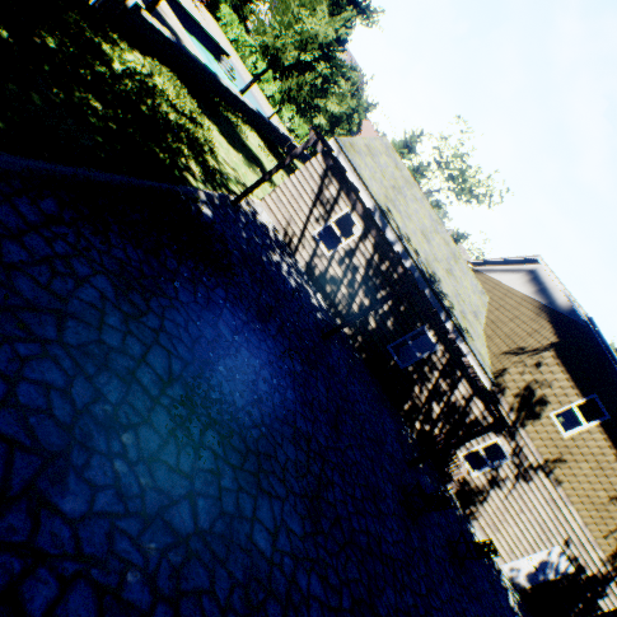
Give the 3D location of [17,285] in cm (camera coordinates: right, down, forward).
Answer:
(-300, -23, 409)

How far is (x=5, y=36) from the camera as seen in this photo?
6.52 m

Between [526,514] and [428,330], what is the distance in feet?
26.5

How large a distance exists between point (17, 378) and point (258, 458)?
11.6ft

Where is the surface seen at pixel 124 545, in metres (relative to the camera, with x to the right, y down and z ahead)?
(-1.66, 2.12, 3.55)

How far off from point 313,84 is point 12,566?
29.2m

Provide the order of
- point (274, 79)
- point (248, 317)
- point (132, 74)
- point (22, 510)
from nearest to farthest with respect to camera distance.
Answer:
point (22, 510)
point (248, 317)
point (132, 74)
point (274, 79)

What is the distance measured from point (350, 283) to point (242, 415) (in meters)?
9.42

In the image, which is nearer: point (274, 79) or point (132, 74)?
point (132, 74)

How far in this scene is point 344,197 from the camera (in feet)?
47.4

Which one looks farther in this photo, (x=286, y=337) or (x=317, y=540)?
(x=286, y=337)

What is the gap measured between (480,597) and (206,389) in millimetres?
11093

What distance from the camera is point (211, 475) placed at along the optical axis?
4998mm

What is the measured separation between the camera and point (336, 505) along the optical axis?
7313mm

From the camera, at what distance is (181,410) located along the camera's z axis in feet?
17.0

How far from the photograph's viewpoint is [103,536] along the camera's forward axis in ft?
11.3

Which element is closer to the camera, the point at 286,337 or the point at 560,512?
the point at 286,337

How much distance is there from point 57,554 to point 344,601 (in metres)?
4.47

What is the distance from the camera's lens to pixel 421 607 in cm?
799

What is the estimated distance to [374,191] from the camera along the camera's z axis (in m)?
14.5

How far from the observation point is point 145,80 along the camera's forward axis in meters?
11.4

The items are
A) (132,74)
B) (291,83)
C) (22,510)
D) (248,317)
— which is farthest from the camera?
(291,83)

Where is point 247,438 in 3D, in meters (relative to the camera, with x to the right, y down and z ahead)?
(-0.94, 1.97, 6.09)
